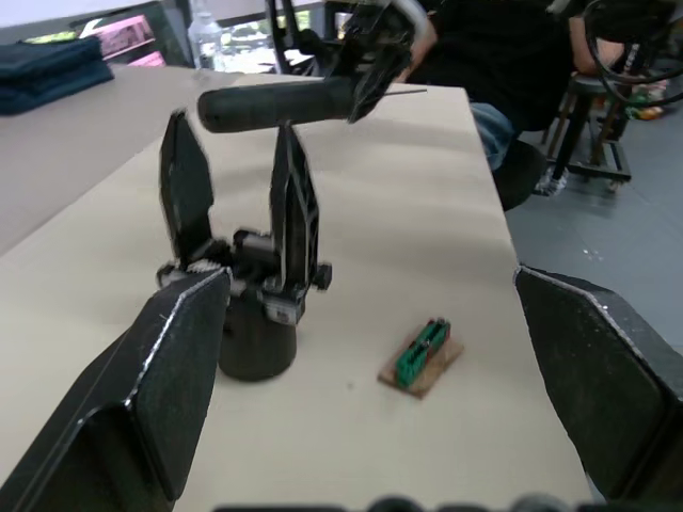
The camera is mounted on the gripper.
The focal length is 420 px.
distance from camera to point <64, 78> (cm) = 59
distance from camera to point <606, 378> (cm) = 7
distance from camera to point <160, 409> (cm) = 6
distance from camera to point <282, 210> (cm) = 17
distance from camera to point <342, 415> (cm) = 21
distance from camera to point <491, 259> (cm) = 32
